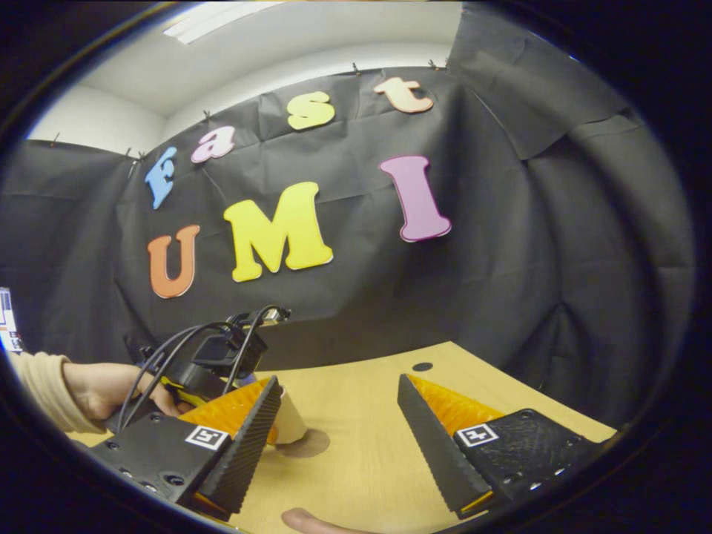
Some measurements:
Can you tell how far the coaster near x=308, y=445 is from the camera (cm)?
28.6
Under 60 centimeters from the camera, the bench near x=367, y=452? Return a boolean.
True
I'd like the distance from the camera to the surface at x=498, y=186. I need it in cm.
62.2
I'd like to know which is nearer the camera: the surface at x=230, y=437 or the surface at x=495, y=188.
surface at x=230, y=437
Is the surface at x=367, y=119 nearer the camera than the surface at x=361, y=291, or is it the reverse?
surface at x=361, y=291
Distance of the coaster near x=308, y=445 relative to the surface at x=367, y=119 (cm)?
114.2
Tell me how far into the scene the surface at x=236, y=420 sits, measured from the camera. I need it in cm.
7.9
